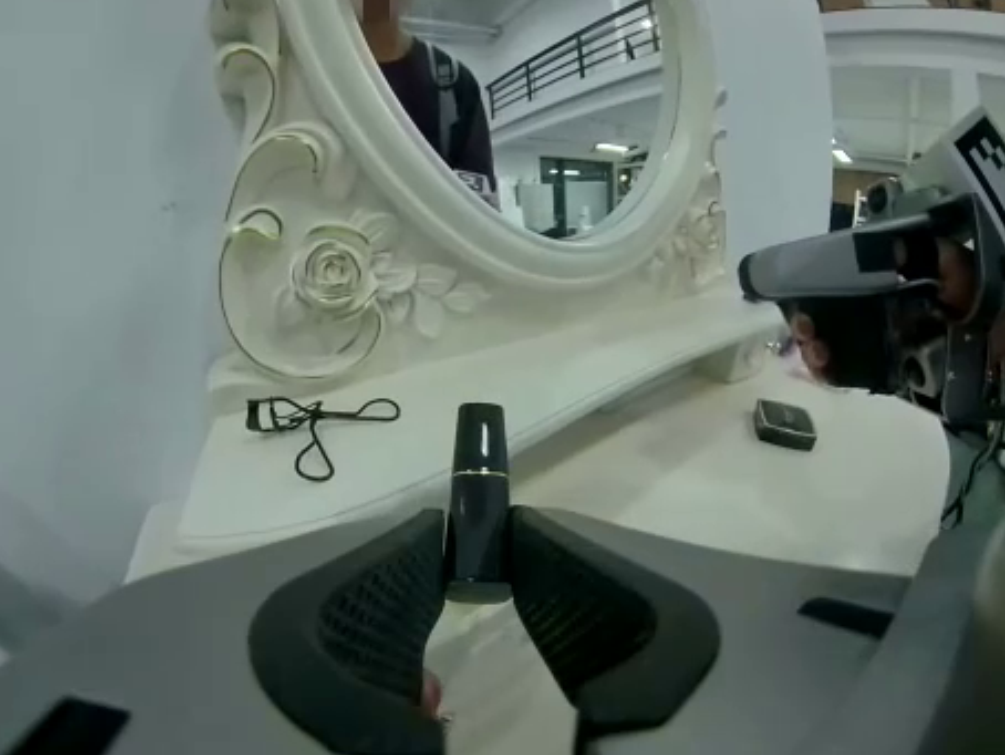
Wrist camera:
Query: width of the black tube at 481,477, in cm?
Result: 1.9cm
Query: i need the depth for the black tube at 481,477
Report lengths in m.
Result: 0.108m
